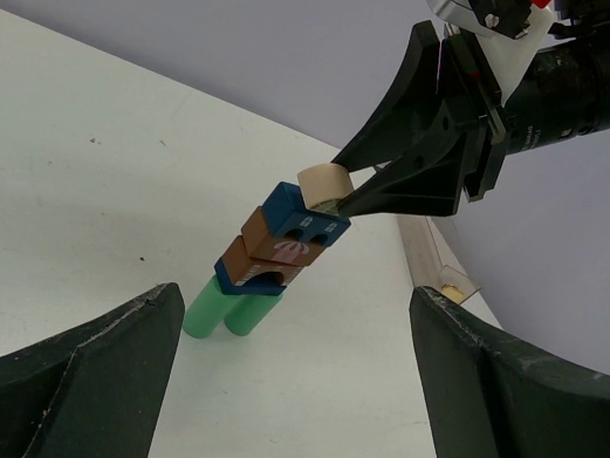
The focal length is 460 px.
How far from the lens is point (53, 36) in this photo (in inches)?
23.08

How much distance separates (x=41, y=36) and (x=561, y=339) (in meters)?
0.907

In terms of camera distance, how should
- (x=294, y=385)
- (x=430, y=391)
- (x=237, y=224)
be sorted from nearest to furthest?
(x=430, y=391) → (x=294, y=385) → (x=237, y=224)

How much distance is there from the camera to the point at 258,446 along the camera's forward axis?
366 mm

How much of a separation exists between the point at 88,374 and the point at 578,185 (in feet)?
2.975

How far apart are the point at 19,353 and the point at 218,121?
0.636 meters

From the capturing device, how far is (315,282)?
1.846 feet

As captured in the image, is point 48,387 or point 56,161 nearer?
point 48,387

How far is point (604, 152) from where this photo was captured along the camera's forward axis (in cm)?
79.4

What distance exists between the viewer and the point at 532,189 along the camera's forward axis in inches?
34.54

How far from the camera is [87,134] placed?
1.647 ft

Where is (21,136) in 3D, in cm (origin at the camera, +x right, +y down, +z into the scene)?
(-27.2, -8.9, 44.4)

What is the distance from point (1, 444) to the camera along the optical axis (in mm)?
65

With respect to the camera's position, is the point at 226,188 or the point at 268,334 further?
the point at 226,188

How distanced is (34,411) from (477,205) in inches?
38.35

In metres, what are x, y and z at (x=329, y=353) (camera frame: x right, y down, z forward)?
(0.027, 0.134, 0.491)

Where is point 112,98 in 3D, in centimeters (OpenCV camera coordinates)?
(-23.8, -16.1, 57.5)

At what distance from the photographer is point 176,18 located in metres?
0.645

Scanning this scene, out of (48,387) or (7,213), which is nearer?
(48,387)

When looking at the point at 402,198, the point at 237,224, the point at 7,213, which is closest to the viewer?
the point at 402,198

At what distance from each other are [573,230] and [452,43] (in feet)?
2.266

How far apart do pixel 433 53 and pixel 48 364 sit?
24.8 cm

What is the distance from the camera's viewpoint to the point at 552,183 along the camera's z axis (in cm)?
85.1
